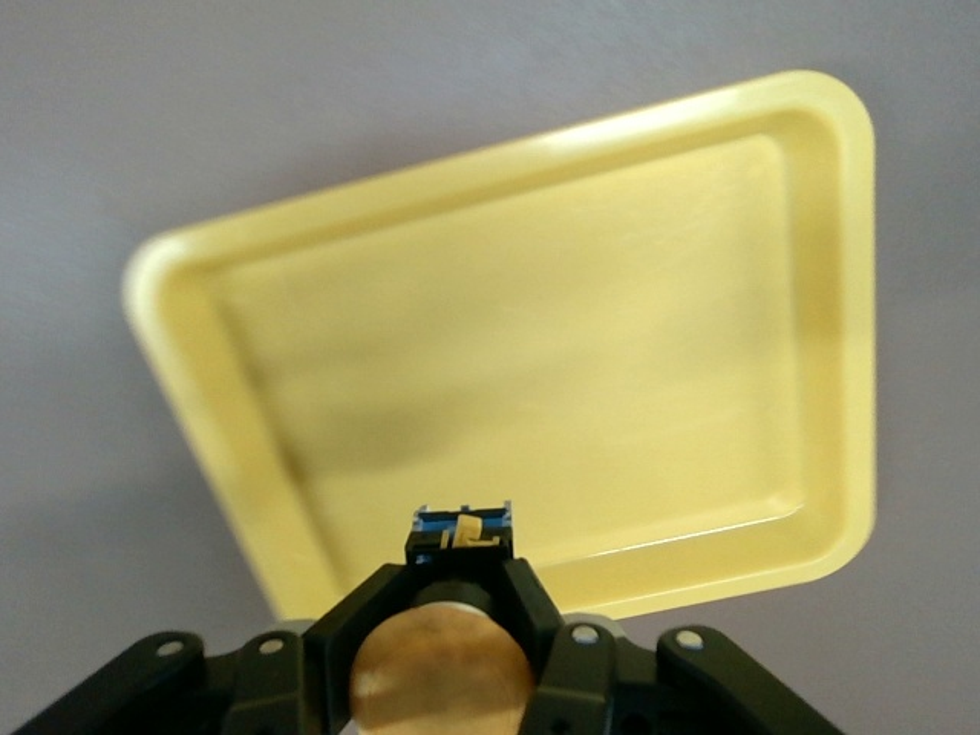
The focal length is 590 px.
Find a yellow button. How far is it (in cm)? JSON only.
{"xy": [443, 662], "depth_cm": 11.8}
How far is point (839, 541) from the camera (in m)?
0.320
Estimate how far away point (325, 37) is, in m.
0.251
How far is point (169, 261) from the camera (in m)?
0.263
